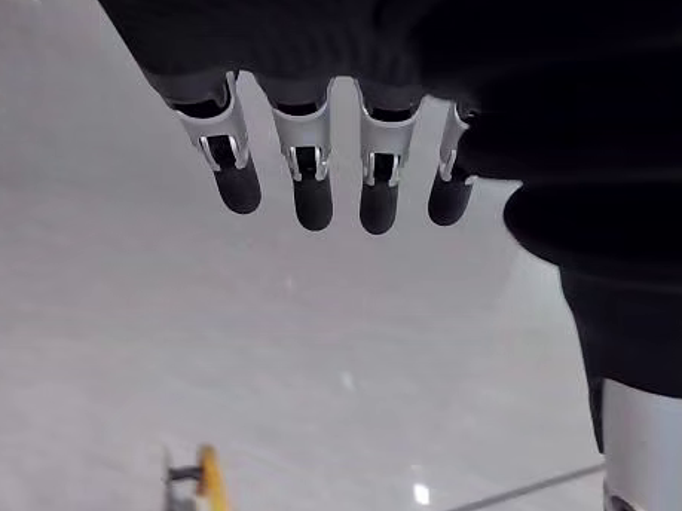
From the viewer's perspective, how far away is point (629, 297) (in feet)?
0.184

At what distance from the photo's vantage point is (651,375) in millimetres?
58

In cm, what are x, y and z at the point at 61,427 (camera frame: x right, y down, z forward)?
(-36.9, 23.0, 63.6)

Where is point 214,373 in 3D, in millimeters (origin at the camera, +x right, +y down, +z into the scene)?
(-199, 188, 735)

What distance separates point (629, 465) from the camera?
6.6cm

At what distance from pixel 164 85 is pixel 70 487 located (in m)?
0.633

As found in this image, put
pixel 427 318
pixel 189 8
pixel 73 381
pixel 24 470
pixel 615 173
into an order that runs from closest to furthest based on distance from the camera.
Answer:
pixel 615 173, pixel 189 8, pixel 24 470, pixel 73 381, pixel 427 318

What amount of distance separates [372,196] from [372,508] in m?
0.534

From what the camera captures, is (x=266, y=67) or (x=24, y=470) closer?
(x=266, y=67)

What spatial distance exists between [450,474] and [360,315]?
332 mm

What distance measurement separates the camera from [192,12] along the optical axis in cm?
7.6

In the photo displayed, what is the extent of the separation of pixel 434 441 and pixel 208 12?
70.0 centimetres

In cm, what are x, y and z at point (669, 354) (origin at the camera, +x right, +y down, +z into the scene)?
(4.5, 1.3, 5.5)

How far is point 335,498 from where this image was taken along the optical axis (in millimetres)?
588

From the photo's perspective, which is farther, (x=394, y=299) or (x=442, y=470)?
(x=394, y=299)

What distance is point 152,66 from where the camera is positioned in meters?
0.091

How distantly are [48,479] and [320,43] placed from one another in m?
0.679

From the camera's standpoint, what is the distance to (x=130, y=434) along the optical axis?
0.637 meters

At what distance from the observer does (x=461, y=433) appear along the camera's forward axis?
2.247 ft

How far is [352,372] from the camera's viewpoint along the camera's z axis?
0.763 m

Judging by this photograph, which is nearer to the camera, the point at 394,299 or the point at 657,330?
the point at 657,330

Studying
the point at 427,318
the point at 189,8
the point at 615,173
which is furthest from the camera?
the point at 427,318

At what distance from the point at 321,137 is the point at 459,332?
759 millimetres
